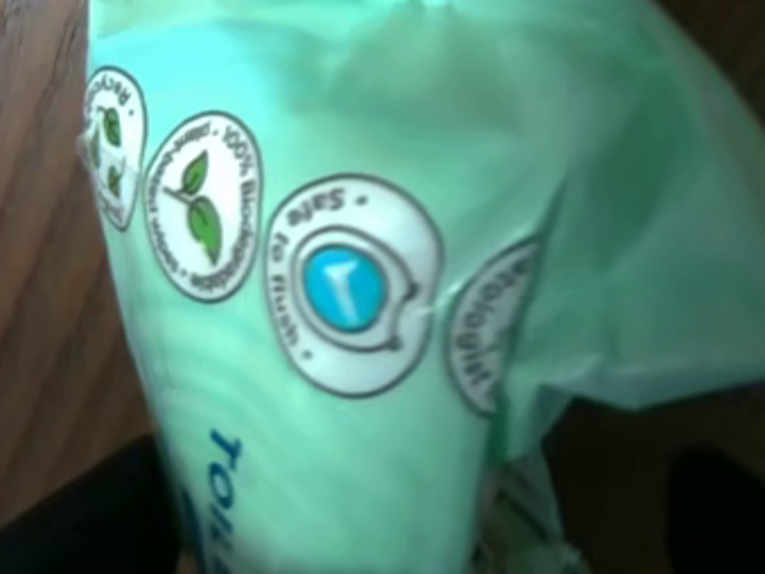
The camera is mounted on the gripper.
Quick one: gripper-relative move to the teal packet at (x=459, y=218), all three components? Roughly is fine. Don't use digits. -> Right: three millimetres / up: fifty-two millimetres / back: thirty millimetres.
